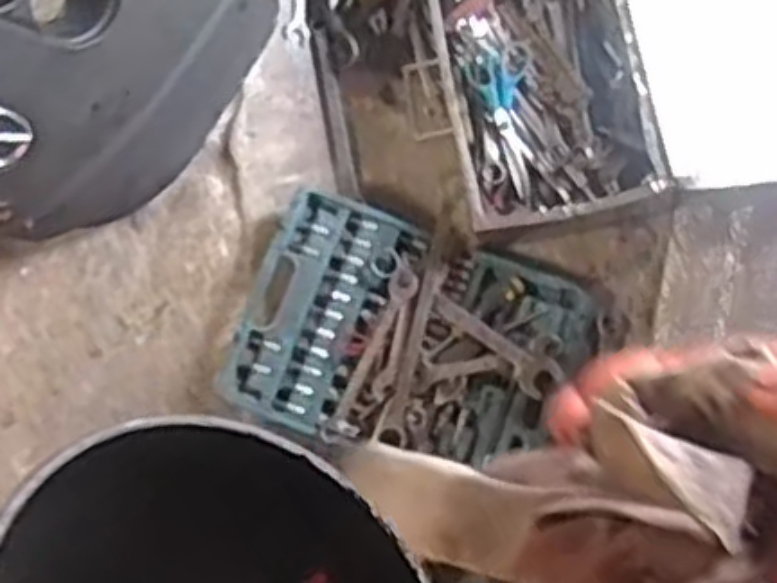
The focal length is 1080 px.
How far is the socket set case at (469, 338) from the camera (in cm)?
129.4
